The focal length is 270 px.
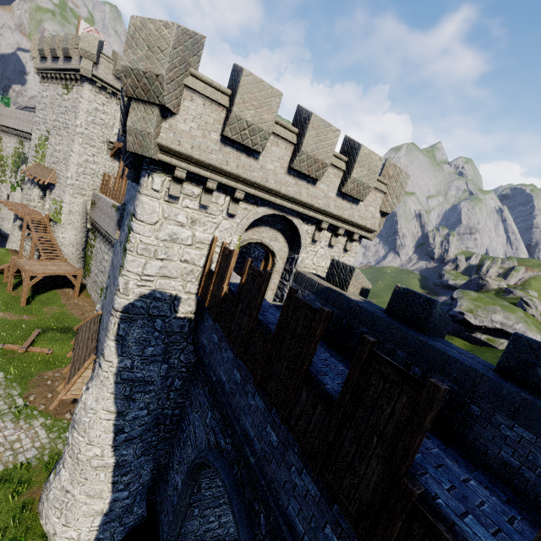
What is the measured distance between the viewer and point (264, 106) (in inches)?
316

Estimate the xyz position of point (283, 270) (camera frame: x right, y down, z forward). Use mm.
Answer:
(594, 19, 12273)

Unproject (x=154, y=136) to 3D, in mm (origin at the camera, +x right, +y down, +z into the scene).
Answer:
(-3135, -3614, 7297)

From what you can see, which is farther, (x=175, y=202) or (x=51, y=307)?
(x=51, y=307)

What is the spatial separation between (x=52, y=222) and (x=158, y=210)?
91.6 ft

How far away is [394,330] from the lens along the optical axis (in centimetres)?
745

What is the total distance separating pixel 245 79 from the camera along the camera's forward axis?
298 inches

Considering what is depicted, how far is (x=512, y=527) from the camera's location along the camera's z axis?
2883 mm

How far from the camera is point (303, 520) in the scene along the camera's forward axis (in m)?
4.36

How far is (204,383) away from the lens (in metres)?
9.41

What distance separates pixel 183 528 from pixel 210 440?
4461 millimetres

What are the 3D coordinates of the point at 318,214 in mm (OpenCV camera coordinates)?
(1941, -2284, 10992)

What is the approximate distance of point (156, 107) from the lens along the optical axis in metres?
7.11

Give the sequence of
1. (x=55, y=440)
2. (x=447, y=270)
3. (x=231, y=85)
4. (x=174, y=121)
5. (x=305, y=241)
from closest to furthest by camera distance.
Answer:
(x=174, y=121)
(x=231, y=85)
(x=305, y=241)
(x=55, y=440)
(x=447, y=270)

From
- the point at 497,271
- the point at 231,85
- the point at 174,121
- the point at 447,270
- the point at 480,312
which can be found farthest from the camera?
the point at 447,270

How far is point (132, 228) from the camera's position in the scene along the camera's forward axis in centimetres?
852

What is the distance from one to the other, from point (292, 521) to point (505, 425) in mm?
4409

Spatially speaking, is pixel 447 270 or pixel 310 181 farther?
pixel 447 270

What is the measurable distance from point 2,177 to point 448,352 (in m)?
60.0

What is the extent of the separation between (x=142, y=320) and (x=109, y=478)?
238 inches

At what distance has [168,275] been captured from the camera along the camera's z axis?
925 cm

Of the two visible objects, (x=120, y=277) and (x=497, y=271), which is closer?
(x=120, y=277)

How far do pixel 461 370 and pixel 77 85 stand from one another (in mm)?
35721
